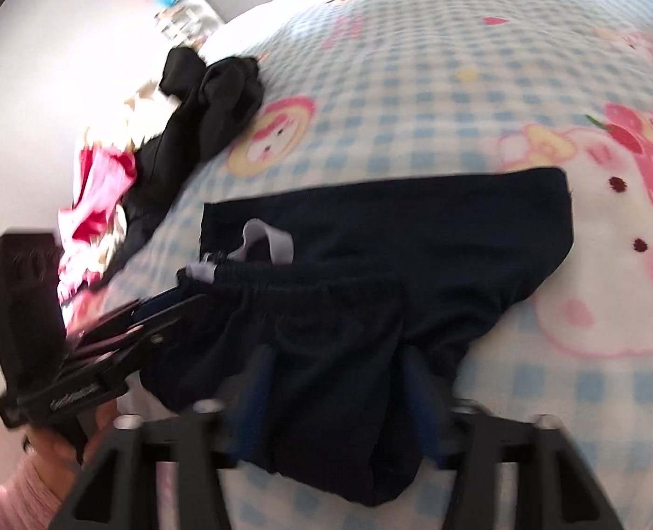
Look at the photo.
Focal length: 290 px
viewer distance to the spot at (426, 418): 2.9 inches
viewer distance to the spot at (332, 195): 6.3 inches
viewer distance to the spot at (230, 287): 5.8 inches
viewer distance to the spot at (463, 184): 4.9 inches
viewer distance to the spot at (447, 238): 4.7 inches
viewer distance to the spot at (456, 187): 5.0 inches
